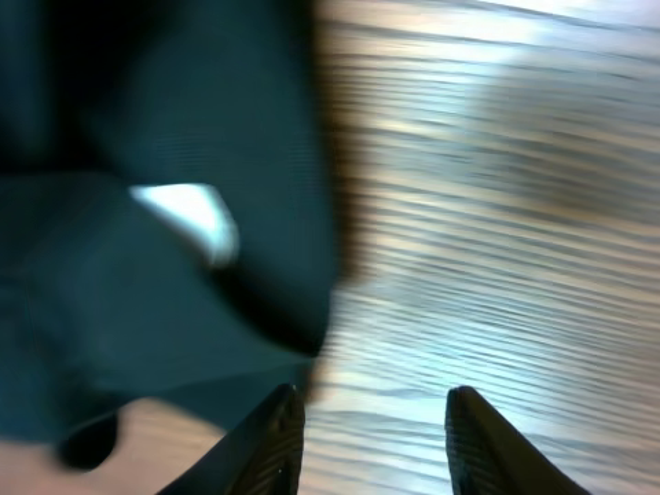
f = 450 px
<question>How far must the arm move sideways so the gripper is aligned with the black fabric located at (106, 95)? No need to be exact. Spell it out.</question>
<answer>ninety-four millimetres left</answer>
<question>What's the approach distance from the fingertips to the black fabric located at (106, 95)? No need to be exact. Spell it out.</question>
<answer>ninety millimetres</answer>
